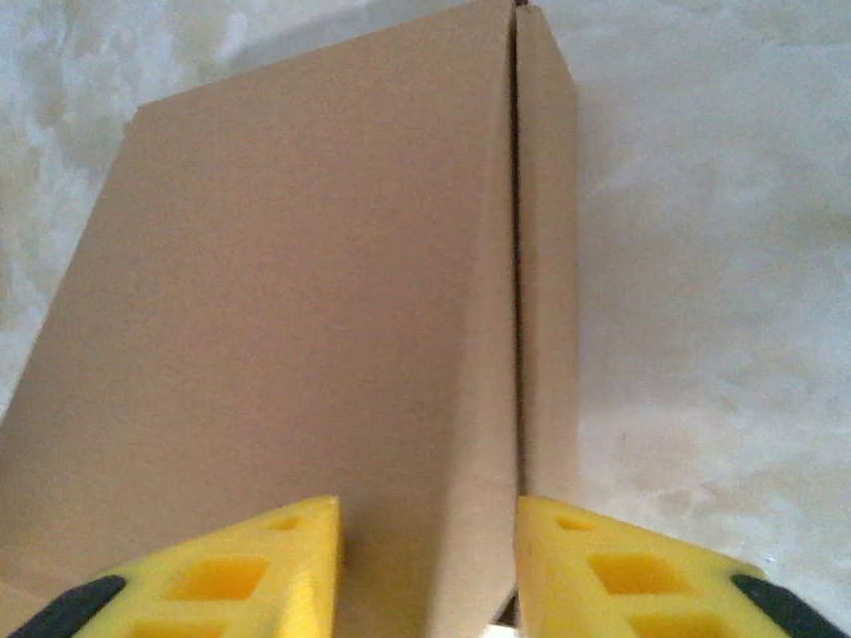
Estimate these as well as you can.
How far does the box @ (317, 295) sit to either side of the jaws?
left 1.0 inches
